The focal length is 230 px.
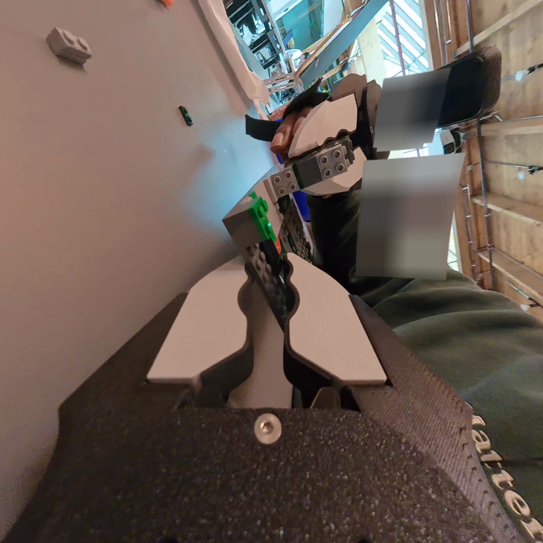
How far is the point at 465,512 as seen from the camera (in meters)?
0.039

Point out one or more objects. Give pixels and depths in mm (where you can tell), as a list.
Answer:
- tower [332,164]: 148 mm
- small dark green plate [185,115]: 222 mm
- baseplate [296,229]
- green brick [260,214]: 103 mm

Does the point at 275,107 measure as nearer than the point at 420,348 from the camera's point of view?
No

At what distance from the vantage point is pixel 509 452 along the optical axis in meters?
0.145

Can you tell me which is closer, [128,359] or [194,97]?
[128,359]

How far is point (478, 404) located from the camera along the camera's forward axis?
17.0 centimetres

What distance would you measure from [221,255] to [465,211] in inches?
237.93

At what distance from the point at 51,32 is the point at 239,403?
25.0cm

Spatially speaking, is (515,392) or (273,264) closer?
(273,264)

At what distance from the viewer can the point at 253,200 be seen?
111 millimetres

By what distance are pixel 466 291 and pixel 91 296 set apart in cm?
33.6

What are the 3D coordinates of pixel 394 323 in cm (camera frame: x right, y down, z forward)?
(14.7, 6.3, 27.1)

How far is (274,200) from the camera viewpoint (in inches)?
5.83

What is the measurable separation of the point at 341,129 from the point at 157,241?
0.167 metres

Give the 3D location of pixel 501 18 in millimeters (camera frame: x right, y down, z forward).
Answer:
(3051, -3356, 3025)

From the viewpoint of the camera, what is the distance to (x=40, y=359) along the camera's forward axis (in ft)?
0.264

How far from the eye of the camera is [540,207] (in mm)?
3353

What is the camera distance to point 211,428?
0.160 feet
